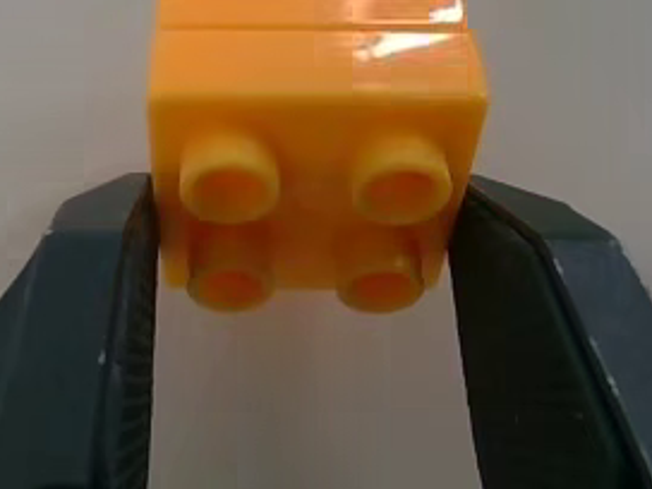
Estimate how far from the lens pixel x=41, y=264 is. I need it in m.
Roughly 0.076m.

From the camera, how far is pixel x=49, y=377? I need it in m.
Roughly 0.066m.

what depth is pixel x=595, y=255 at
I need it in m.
Roughly 0.079m.

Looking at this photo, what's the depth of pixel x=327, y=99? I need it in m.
Roughly 0.088m.

